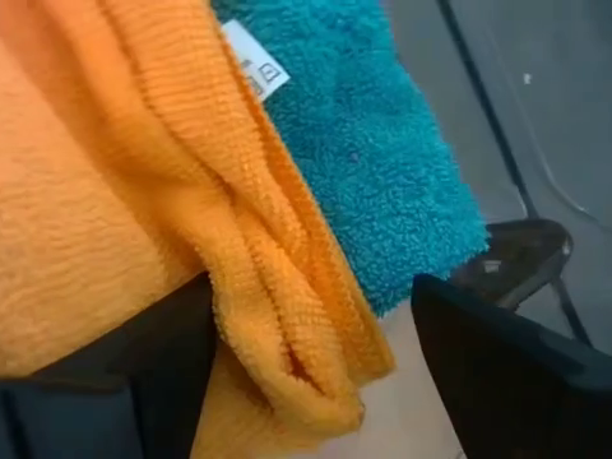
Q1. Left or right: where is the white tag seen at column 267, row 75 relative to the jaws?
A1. Left.

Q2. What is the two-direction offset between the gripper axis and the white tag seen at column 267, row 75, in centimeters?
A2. Left by 1.3 centimeters, up by 5.6 centimeters.

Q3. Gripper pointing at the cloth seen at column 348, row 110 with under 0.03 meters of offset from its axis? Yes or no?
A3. No.

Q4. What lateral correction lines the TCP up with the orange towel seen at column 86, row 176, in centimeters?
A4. Left by 5.0 centimeters.

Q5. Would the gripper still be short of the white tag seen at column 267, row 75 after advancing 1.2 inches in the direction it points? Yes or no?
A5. No.

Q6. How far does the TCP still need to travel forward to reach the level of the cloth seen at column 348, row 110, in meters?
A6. 0.021 meters.

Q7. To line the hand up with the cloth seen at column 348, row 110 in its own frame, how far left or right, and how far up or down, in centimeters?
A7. Right by 0.9 centimeters, up by 4.7 centimeters.

